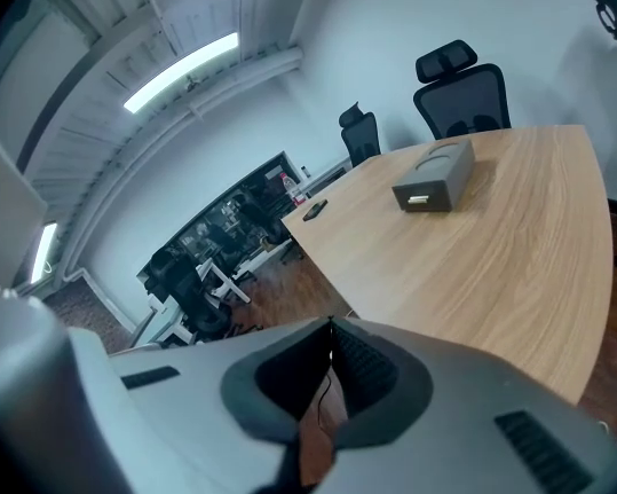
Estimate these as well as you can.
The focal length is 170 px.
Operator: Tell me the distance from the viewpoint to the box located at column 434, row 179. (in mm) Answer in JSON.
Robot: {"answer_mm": 240}
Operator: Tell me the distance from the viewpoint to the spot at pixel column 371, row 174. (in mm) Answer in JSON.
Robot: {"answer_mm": 744}
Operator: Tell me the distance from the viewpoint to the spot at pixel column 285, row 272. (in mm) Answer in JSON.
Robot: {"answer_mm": 2268}
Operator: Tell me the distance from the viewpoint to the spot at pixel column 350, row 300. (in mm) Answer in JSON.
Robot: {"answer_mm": 257}
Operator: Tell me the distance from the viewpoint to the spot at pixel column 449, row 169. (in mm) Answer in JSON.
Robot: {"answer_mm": 231}
